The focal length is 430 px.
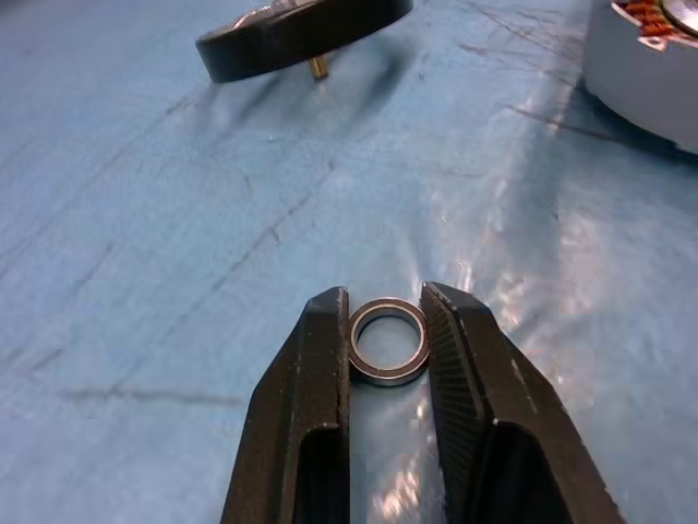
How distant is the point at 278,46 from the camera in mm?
133

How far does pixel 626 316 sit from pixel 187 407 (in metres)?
0.103

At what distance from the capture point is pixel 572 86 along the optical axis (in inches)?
5.67

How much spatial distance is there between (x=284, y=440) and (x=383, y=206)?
0.081 metres

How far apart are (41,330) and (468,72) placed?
0.167 meters

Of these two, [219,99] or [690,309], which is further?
[219,99]

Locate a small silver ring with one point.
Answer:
(389, 342)

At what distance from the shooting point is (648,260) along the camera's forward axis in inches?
3.99

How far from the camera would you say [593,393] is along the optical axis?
0.086 metres

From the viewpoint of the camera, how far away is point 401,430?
88 millimetres

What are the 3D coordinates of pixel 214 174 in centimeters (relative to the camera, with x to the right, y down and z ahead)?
(-4.7, -3.2, 15.2)

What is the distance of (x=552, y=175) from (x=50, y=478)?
0.150 m

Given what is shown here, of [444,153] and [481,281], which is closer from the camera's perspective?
[481,281]

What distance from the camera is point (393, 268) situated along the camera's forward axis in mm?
114

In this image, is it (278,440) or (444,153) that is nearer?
(278,440)

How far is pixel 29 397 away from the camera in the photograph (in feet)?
0.371

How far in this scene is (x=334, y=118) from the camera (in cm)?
15.7

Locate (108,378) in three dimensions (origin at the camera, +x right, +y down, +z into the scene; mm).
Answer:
(-63, 30, 112)
